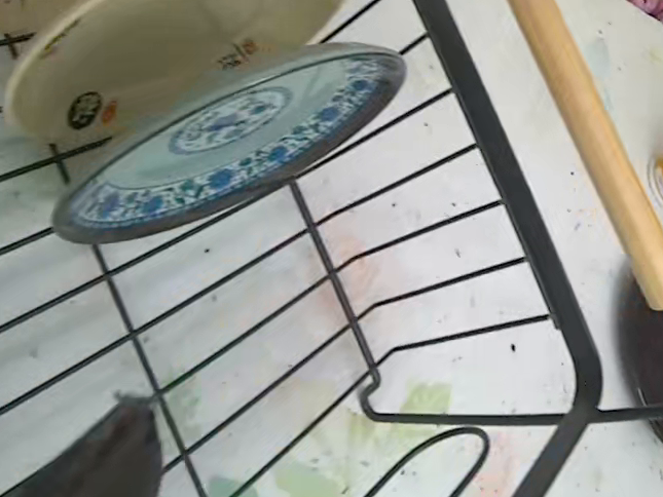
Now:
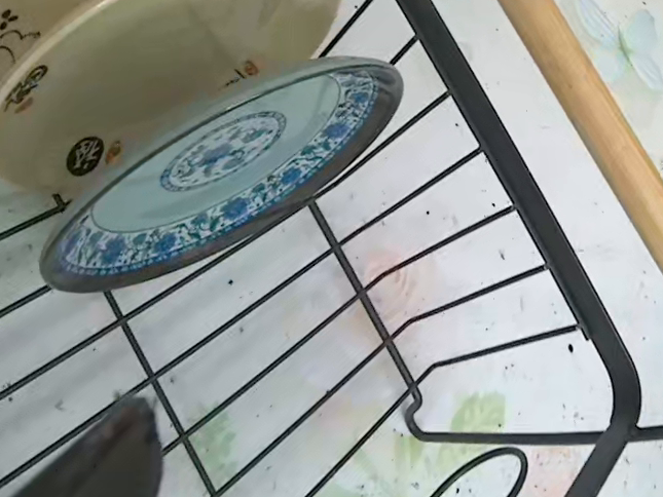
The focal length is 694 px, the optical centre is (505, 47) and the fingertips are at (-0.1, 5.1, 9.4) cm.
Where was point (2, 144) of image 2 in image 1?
[26, 89]
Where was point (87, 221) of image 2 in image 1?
[104, 172]
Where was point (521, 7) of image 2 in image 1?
[533, 18]
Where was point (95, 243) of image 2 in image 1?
[95, 196]
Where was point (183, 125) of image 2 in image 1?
[212, 92]
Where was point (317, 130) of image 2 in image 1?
[311, 112]
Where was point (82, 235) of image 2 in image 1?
[91, 186]
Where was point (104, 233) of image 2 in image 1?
[105, 187]
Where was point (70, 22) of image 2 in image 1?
out of view
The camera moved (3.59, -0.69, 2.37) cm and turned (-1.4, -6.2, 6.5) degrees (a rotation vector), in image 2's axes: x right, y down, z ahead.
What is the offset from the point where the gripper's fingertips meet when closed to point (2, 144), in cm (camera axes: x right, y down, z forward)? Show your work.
In image 1: (26, 89)
Lens distortion: small
Corrected for the turn = (26, 89) rotated by (1.4, 6.2, -6.5) degrees = (136, 116)
Shift in x = 136 − 2 = 134 px
Pixels from centre = 136 − 505 = -369 px
Depth = (focal length × move right − pixels from centre × move ahead) ÷ shift = (694 × 3.59 − (-369) × 2.37) ÷ 134 = (2491.46 − (-874.53)) ÷ 134 = 3365.99 ÷ 134 = 25.1 cm
Right of the camera ≈ -18.2 cm
Down from the camera ≈ 3.3 cm
From the fingertips = (right, down, depth) − fingertips = (-18.2, 3.3, 25.1) − (-0.1, 5.1, 9.4) = (-18.1, -1.8, 15.7) cm
Between the fingers? no
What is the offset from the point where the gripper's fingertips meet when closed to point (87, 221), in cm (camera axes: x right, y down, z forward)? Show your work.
In image 1: (104, 172)
Lens distortion: small
Corrected for the turn = (104, 172) rotated by (1.4, 6.2, -6.5) degrees = (215, 186)
Shift in x = 215 − 87 = 128 px
Pixels from centre = 215 − 505 = -290 px
Depth = (focal length × move right − pixels from centre × move ahead) ÷ shift = (694 × 3.59 − (-290) × 2.37) ÷ 128 = (2491.46 − (-687.3)) ÷ 128 = 3178.76 ÷ 128 = 24.8 cm
Right of the camera ≈ -14.9 cm
Down from the camera ≈ 5.9 cm
From the fingertips = (right, down, depth) − fingertips = (-14.9, 5.9, 24.8) − (-0.1, 5.1, 9.4) = (-14.8, 0.8, 15.4) cm
Between the fingers? no
